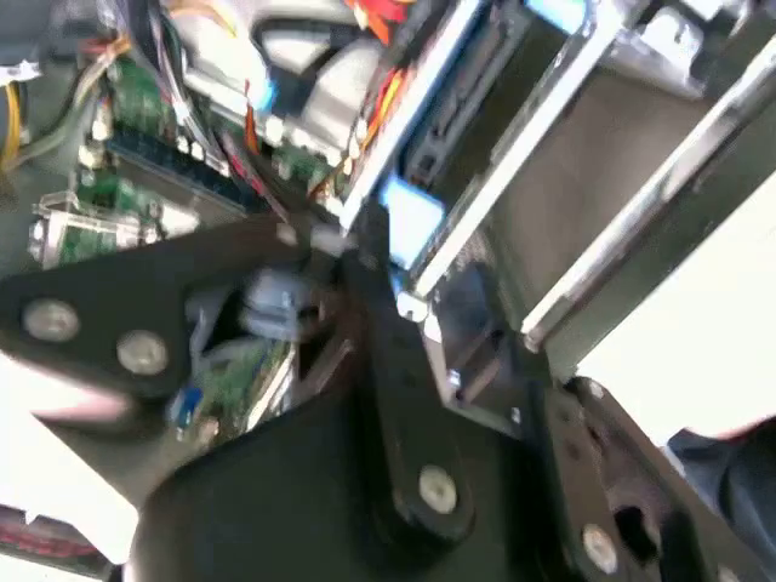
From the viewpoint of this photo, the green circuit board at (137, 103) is twenty-eight centimetres away.
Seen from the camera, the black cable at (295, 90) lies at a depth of thirteen centimetres.
